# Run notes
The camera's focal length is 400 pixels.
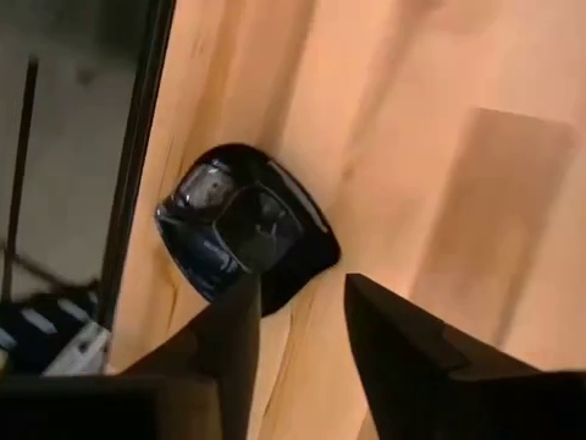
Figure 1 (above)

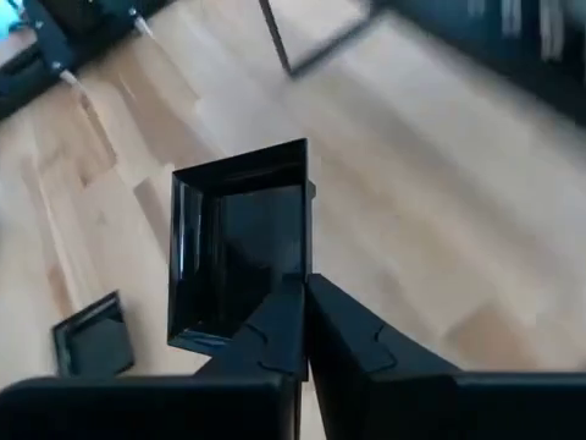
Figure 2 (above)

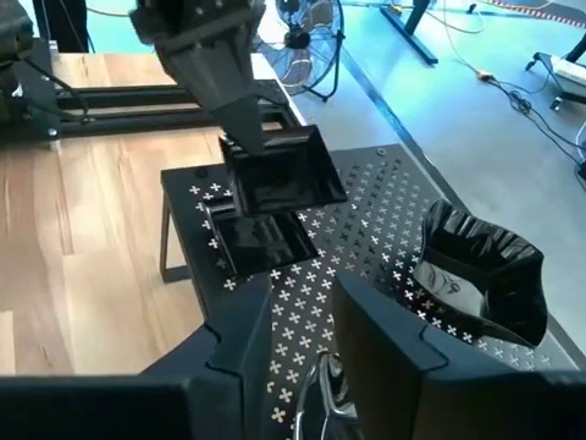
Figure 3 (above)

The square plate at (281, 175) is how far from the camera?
25.4 centimeters
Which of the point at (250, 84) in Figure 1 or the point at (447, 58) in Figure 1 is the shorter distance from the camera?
The point at (447, 58) in Figure 1
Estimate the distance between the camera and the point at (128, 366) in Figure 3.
34.0 centimeters
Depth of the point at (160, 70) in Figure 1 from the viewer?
24.9 centimeters
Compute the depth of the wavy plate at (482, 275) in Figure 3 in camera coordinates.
29.1 centimeters
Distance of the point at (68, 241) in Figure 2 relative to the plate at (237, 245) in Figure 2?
28.3 centimeters
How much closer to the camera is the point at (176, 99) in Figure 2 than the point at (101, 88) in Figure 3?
12.6 centimeters
